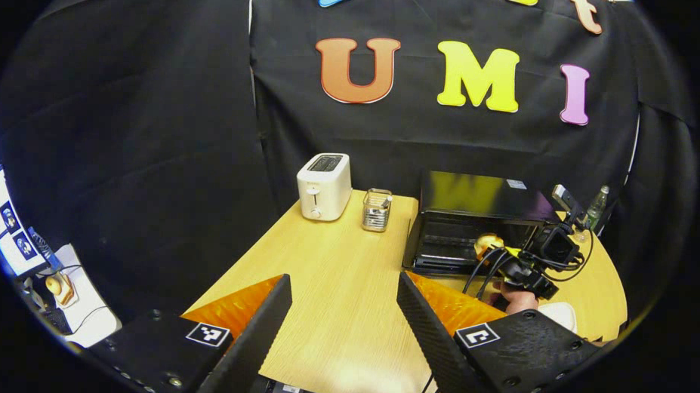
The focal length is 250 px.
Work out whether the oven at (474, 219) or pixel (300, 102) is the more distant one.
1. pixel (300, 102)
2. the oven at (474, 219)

1. pixel (300, 102)

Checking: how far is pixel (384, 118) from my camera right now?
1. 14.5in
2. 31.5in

2. 31.5in

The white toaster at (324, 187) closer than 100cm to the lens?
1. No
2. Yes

2. Yes

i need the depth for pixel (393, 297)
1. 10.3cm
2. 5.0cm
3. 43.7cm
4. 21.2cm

3. 43.7cm

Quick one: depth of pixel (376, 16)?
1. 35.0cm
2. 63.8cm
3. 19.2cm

2. 63.8cm

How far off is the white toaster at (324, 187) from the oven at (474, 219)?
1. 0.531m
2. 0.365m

2. 0.365m

